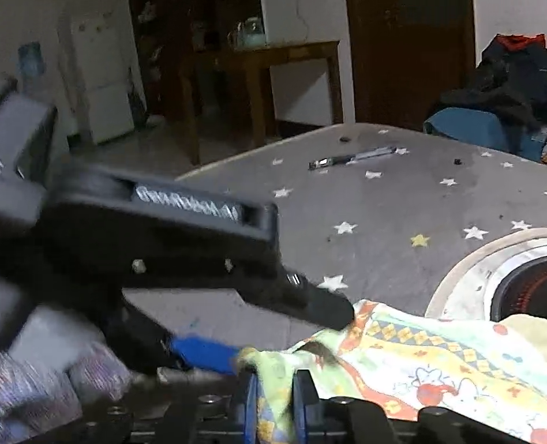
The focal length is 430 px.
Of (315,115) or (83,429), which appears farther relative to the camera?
(315,115)

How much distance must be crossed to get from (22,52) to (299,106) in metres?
3.076

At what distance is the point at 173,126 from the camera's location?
4.157m

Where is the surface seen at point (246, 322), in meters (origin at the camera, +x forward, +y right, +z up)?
(0.300, -0.020, -0.071)

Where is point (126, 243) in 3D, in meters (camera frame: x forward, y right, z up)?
(0.141, -0.050, -0.007)

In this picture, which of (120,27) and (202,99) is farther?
(120,27)

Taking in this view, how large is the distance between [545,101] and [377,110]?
1.290 meters

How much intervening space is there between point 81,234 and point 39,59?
482.8cm

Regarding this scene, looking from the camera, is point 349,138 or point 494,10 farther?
point 494,10

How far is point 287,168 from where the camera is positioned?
0.604 meters

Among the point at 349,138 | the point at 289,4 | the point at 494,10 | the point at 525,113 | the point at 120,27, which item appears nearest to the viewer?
the point at 349,138

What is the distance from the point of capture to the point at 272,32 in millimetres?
3067

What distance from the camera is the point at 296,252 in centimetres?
38.6

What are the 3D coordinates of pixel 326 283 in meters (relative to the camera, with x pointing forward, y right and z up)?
(0.331, 0.042, -0.048)

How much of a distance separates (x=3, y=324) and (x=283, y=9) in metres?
3.223

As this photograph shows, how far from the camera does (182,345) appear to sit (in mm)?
213

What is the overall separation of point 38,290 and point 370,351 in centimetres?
16.5

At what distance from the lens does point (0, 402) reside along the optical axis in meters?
0.104

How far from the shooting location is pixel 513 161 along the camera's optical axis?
1.851ft

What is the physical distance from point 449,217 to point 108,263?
36.4 centimetres

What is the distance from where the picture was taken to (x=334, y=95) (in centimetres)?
285.5

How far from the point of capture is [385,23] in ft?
7.841

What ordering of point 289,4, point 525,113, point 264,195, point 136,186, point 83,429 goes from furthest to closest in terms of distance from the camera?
1. point 289,4
2. point 525,113
3. point 264,195
4. point 136,186
5. point 83,429
